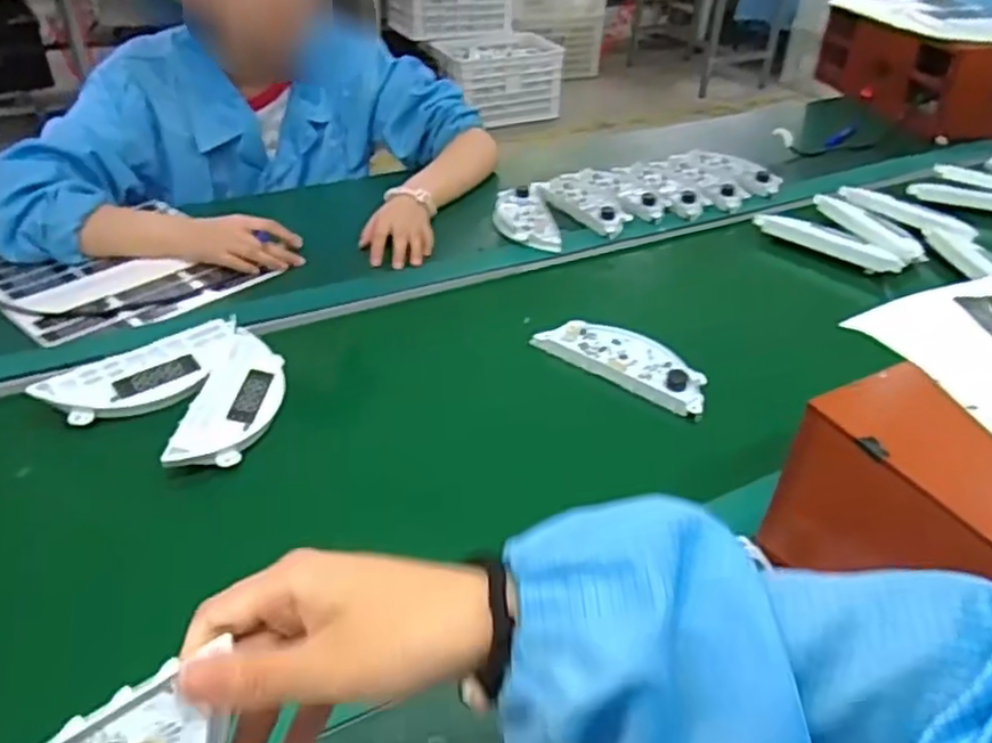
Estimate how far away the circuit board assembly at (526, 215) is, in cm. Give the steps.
Opposite edges: (492, 224), (557, 224)
Physical size ≈ 8.4 cm
Size in the image = 557 - 492 = 65 px
Focal length ≈ 780 px
Distance from the camera = focal length × physical size / size in the image = 780 × 8.4 / 65 = 100.8 cm
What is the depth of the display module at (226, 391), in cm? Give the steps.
Opposite edges: (253, 334), (167, 468)
Physical size ≈ 14.0 cm
Size in the image = √((253 - 167)² + (468 - 334)²) = 159 px
Distance from the camera = focal length × physical size / size in the image = 780 × 14.0 / 159 = 68.7 cm
